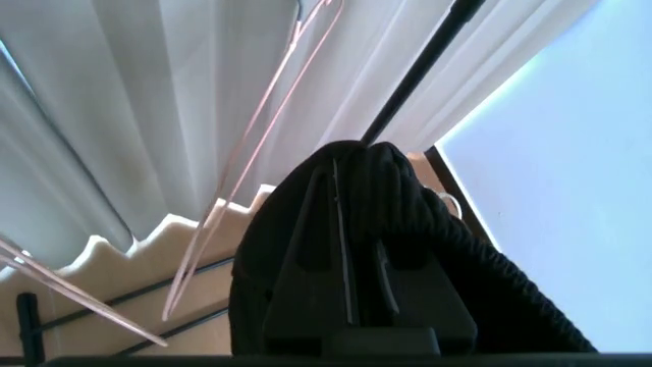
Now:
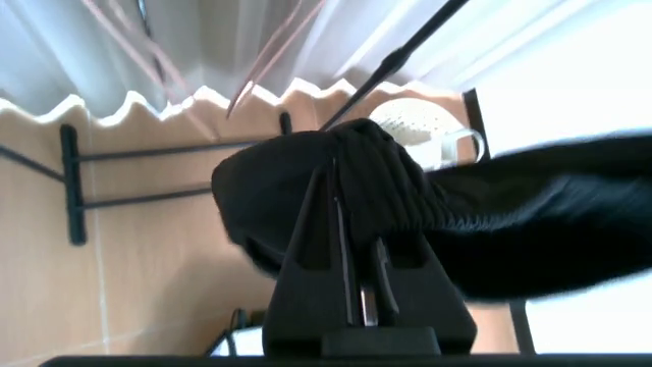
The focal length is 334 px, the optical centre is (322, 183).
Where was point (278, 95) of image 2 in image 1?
[246, 205]
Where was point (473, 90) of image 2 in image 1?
[432, 147]
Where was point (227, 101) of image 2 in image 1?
[195, 223]
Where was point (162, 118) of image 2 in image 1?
[130, 256]
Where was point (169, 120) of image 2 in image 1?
[138, 256]
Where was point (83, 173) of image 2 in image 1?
[46, 343]
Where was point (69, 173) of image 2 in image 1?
[29, 347]
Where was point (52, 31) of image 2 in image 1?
out of view
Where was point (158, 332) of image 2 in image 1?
out of view
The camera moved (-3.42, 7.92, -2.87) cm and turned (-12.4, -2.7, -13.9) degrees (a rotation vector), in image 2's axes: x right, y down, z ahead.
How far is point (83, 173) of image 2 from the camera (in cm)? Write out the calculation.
In image 1: (46, 343)
Lens distortion: small
Without the rotation = (46, 343) rotated by (12.4, 2.7, 13.9) degrees = (66, 197)
Parallax in y = 197 - 173 = 24 px
Pixels from centre = 197 - 183 = 14 px
Depth = (focal length * move down - pixels from centre * move ahead) / parallax = (334 * 7.92 - 14 * (-2.87)) / 24 = (2645.28 - (-40.18)) / 24 = 2685.46 / 24 = 111.9 cm
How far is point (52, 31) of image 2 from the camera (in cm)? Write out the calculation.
In image 1: out of view, so can't triangulate
Depth: about 73.4 cm
